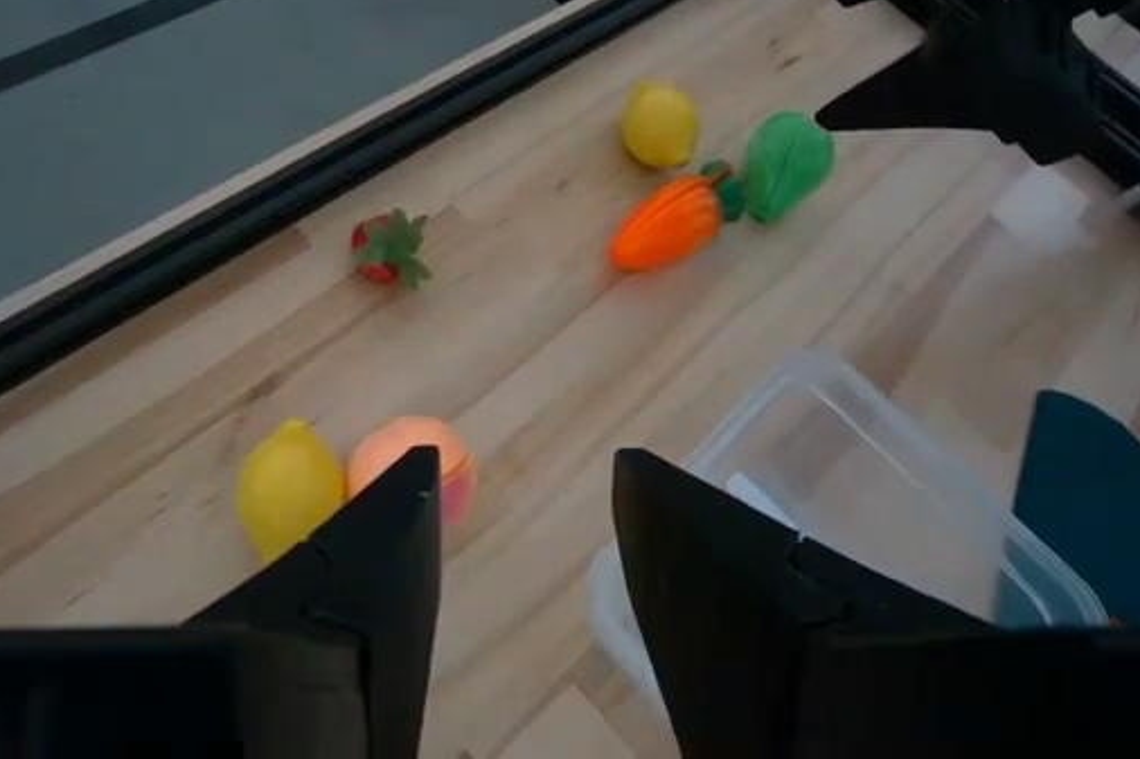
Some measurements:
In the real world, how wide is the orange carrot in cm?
Just about 3.6 centimetres.

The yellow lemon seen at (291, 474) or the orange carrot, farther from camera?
Farther: the orange carrot

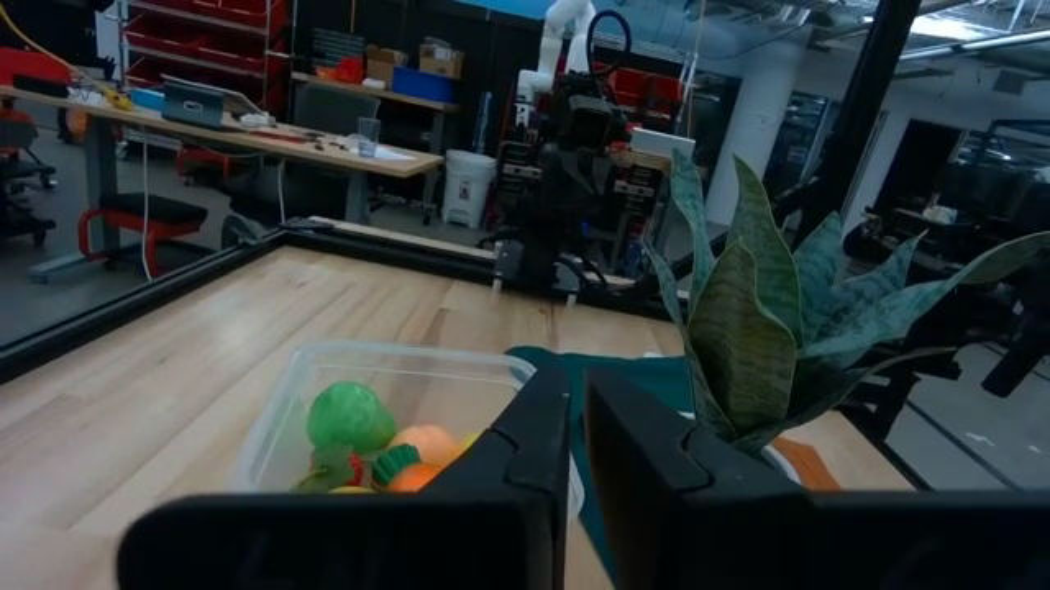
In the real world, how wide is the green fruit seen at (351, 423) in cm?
Just about 5.4 centimetres.

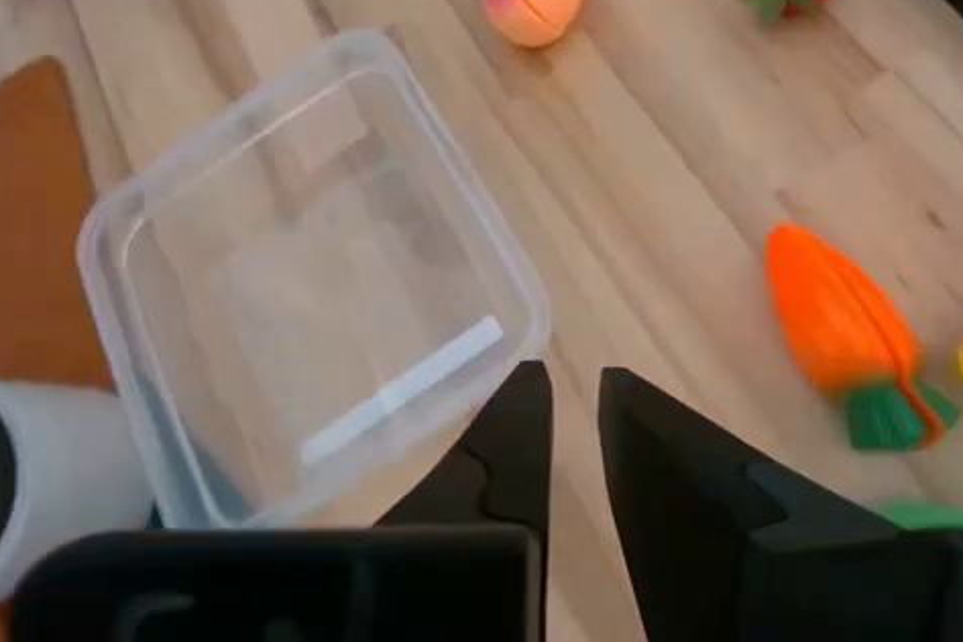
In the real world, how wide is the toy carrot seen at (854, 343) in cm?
Just about 3.7 centimetres.

